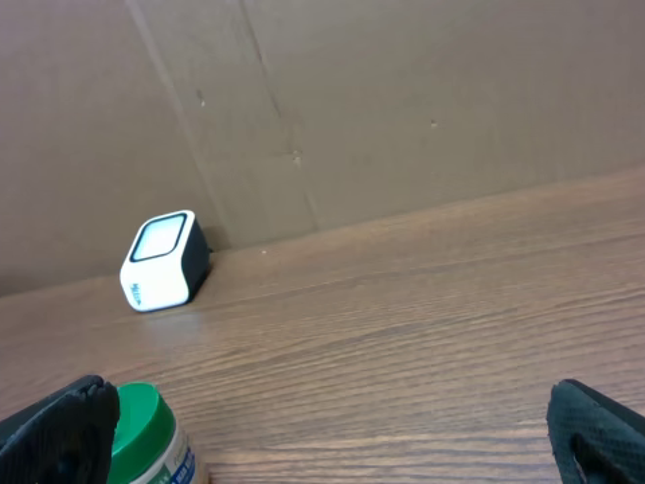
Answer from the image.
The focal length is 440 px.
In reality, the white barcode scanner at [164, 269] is 0.121 metres wide.
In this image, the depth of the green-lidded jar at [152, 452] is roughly 0.254 metres.
